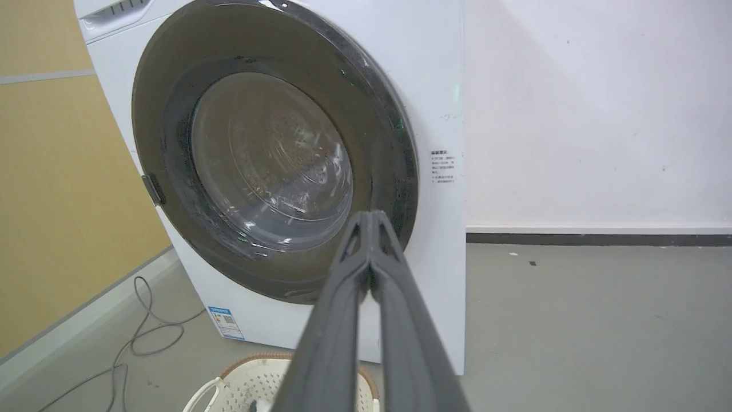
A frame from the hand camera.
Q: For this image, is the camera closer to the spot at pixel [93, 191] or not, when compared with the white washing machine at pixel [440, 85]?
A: no
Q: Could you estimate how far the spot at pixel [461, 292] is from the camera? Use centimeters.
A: 46.8
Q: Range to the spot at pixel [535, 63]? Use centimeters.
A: 72.4
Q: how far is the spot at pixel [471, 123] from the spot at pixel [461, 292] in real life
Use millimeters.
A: 551
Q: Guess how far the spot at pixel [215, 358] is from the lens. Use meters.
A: 0.732
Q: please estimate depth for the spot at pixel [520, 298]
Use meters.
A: 0.753
